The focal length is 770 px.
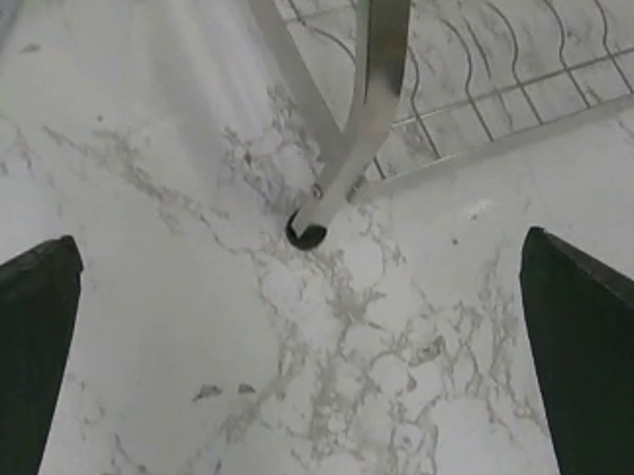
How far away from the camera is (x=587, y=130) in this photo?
0.53 metres

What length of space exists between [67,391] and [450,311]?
0.705 ft

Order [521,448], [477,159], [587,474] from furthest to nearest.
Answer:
[477,159]
[521,448]
[587,474]

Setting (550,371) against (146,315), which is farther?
(146,315)

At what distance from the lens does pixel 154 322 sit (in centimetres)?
41.2

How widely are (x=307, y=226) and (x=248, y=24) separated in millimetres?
152

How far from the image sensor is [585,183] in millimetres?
511

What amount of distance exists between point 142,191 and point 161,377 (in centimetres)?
10.5

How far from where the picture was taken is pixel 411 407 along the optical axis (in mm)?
430

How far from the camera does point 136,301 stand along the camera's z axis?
0.41m

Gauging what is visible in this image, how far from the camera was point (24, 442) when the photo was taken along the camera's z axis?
12.4 cm

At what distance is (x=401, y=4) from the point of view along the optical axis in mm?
283

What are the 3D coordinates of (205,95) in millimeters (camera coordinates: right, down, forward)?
(-69, -87, 466)

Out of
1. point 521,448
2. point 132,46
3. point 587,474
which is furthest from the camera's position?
point 132,46

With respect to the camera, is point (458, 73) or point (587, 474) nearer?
point (587, 474)

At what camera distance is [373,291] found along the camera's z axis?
17.67 inches

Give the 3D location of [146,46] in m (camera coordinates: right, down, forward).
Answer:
(-0.106, -0.119, 0.469)

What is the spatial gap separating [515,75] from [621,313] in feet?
1.49

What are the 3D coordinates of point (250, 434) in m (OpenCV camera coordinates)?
(-0.034, 0.100, 0.405)

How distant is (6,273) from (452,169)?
15.64 inches

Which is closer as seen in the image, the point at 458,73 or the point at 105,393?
the point at 105,393

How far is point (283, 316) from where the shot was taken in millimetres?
430

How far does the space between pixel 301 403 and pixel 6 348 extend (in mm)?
312
